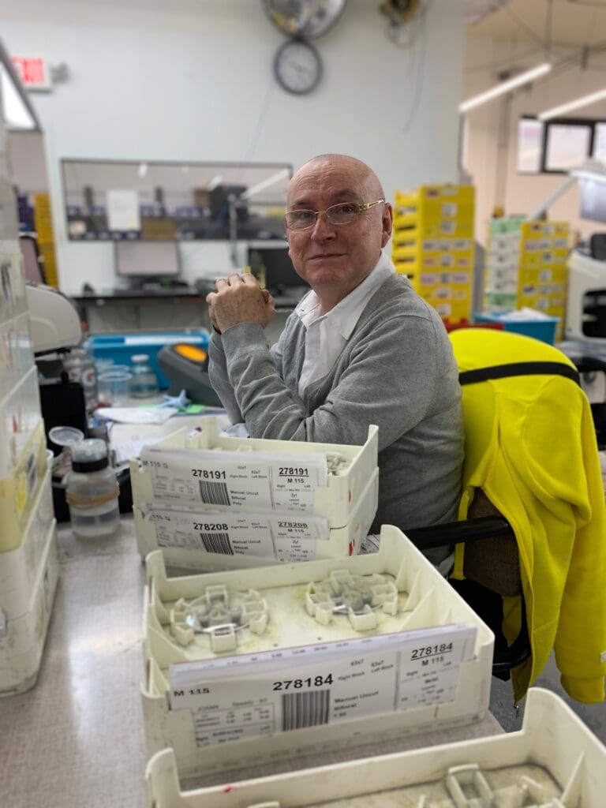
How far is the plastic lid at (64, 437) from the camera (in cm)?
132.8
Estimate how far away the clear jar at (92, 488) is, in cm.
105.0
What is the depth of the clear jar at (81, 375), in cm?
180.5
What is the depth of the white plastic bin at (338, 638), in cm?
53.3
